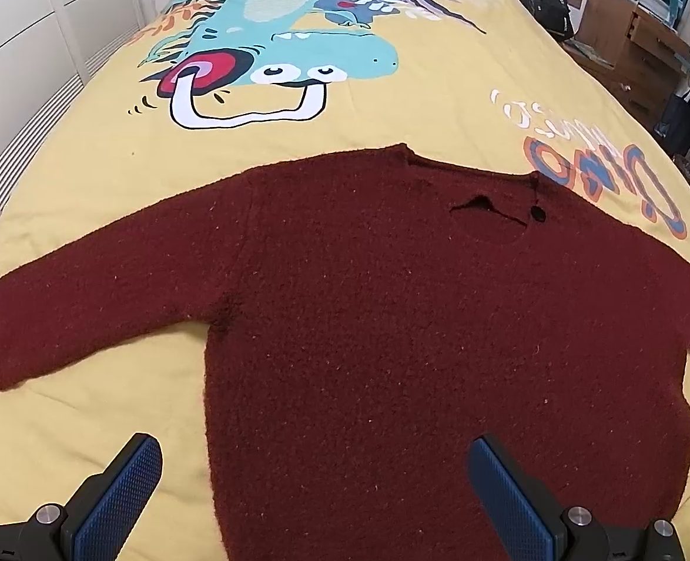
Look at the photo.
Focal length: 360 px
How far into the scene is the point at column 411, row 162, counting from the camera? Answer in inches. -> It's 15.4 in away.
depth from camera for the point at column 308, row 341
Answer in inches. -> Approximately 11.2 in.
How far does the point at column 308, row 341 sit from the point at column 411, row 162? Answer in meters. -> Around 0.237 m.
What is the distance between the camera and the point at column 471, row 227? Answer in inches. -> I'd say 13.9 in.
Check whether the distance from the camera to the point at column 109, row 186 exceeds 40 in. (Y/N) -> N.
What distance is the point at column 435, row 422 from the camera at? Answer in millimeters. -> Maybe 255 mm.
